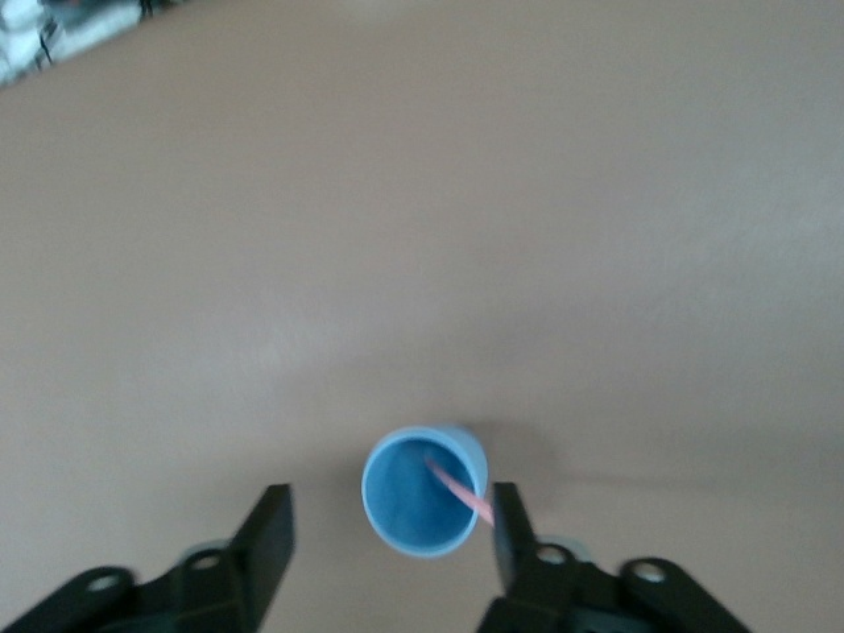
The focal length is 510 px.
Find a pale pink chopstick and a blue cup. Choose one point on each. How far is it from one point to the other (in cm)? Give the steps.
Pale pink chopstick: pixel (472, 501), depth ≈ 31.8 cm
Blue cup: pixel (414, 513), depth ≈ 36.9 cm
Offset in the image plane ≈ 4.6 cm
Depth offset = 36.9 - 31.8 = 5.1 cm
Distance = sqrt(offset in the image plane^2 + depth offset^2) = sqrt(4.6^2 + 5.1^2) = 6.9 cm
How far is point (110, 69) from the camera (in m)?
0.534
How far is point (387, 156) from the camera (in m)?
0.449
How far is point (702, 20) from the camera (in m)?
0.388
